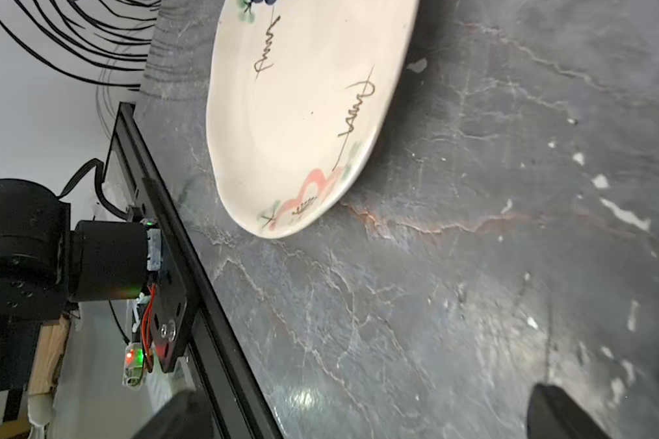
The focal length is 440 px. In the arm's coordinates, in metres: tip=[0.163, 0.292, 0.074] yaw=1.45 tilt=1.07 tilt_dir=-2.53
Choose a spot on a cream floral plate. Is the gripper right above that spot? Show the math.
Cream floral plate: pixel (318, 14)
Spot straight below the gripper: (523, 368)
Error right in the picture ≈ -0.103 m
Error up in the picture ≈ 0.159 m
Picture right, in the arm's axes = (cos(yaw), sin(yaw)) = (cos(1.45), sin(1.45)) = (0.121, 0.993)
Picture up, in the arm's axes = (-sin(yaw), cos(yaw)) = (-0.993, 0.121)
Move = error right · picture right + error up · picture up = -0.103 · (0.121, 0.993) + 0.159 · (-0.993, 0.121) = (-0.170, -0.083) m
New position = tip + move = (0.163, 0.292) + (-0.170, -0.083) = (-0.007, 0.209) m
Length of the move = √((-0.170)² + (-0.083)²) = 0.189 m
Lined up (within 0.02 m)? 0.189 ≥ 0.02, so no
